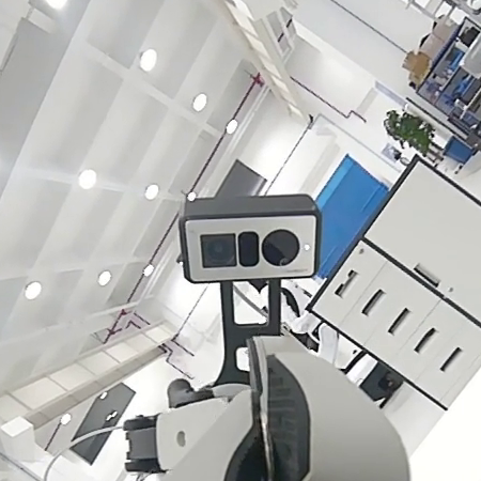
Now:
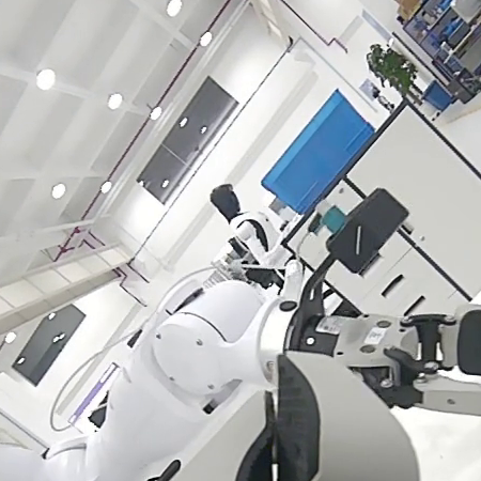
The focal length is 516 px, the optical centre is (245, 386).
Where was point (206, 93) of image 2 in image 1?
[236, 175]
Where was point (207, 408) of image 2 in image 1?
out of view
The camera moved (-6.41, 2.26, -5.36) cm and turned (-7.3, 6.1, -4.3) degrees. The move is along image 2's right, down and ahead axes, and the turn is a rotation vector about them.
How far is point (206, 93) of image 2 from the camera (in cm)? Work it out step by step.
Same point in image 1: (236, 175)
Lens distortion: small
Without the rotation = (236, 175) rotated by (7.3, -6.1, 4.3) degrees = (198, 90)
Parallax in x = 198 - 206 = -8 px, too small to triangulate
Estimated depth ~ 557.9 cm
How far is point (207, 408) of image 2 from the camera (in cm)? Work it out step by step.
Same point in image 1: out of view, so can't triangulate
Estimated depth ~ 48.6 cm
